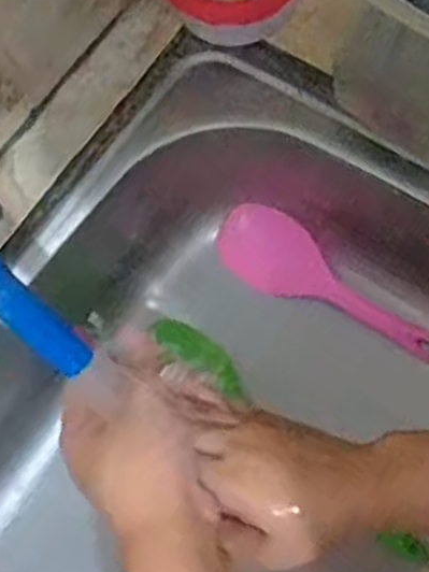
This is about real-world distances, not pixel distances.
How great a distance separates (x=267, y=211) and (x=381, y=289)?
0.108m

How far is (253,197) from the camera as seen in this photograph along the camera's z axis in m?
0.652

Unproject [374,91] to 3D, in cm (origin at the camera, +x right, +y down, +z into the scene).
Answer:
(10.9, -13.1, 55.2)

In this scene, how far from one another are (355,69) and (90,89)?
0.586 ft

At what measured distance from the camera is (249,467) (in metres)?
0.423

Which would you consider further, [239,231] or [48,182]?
[239,231]

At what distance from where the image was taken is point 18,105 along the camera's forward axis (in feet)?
1.777

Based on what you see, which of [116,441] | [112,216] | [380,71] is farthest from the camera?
[112,216]

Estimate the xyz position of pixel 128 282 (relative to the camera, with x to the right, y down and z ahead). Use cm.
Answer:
(-6.6, -0.3, 67.2)

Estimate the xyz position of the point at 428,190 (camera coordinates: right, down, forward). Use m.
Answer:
(0.146, -0.065, 0.551)

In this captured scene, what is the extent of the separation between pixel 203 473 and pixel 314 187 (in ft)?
0.910

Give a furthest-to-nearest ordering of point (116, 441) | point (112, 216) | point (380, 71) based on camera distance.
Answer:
point (112, 216), point (380, 71), point (116, 441)

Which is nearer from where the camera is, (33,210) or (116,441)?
(116,441)

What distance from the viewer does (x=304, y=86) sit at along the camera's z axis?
0.573m

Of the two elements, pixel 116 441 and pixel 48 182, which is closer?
pixel 116 441

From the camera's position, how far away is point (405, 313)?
630mm

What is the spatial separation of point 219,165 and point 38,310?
312 millimetres

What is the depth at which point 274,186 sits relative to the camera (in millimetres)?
642

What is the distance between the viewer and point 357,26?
21.35 inches

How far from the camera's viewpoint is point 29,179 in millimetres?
559

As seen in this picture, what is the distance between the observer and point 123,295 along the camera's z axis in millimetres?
672

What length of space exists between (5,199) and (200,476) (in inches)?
9.30

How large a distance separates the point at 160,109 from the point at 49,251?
12.6 centimetres
